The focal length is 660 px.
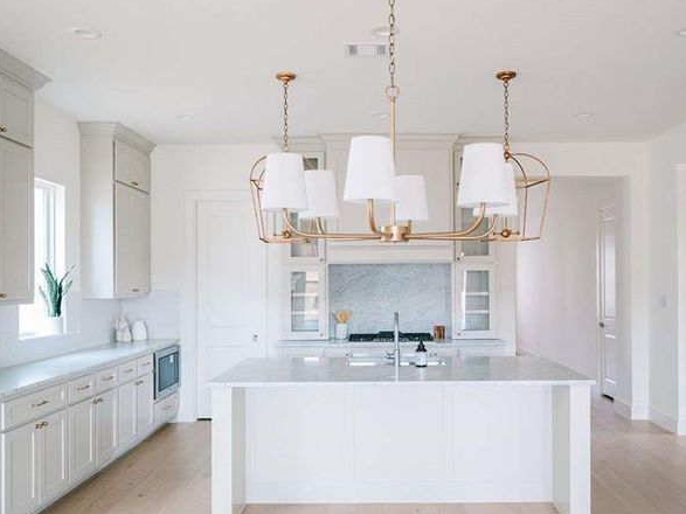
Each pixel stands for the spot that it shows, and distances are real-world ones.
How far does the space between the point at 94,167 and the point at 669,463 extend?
16.8 ft

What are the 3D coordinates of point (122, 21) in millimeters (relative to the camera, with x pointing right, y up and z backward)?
(-1106, 1183, -3493)

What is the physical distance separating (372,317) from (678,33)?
3.73 meters

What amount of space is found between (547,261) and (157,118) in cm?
593

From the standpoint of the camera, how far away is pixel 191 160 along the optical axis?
21.4 feet

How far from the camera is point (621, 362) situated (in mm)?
6503

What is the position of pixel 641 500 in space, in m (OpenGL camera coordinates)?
(1.85, -1.51, -3.91)

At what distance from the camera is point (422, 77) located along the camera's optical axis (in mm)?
4304

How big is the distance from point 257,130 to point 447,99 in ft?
6.00

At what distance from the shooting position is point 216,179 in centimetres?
651

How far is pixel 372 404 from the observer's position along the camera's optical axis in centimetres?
401

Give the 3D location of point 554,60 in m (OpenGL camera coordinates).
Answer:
(1.27, 1.18, -3.94)

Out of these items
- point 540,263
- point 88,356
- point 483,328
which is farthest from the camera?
point 540,263

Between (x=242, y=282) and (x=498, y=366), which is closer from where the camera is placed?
(x=498, y=366)

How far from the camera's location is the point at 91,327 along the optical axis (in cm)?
573

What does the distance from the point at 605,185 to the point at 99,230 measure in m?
5.08

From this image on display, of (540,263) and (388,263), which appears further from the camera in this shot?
(540,263)

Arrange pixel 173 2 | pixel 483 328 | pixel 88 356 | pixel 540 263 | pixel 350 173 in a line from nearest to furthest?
1. pixel 350 173
2. pixel 173 2
3. pixel 88 356
4. pixel 483 328
5. pixel 540 263

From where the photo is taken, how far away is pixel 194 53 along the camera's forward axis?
12.9 feet

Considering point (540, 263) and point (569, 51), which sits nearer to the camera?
point (569, 51)

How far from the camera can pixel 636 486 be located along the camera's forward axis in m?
4.18

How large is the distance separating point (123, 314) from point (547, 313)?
579 centimetres

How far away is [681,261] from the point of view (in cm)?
556
